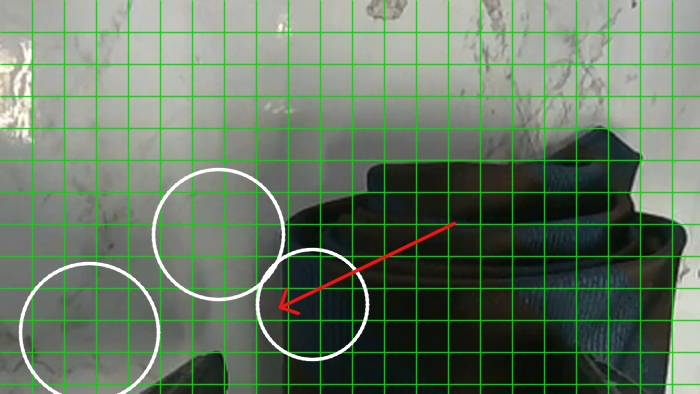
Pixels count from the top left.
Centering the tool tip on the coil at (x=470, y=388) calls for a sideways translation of 1.4 cm right.
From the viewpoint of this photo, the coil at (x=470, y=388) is 14.2 cm away.
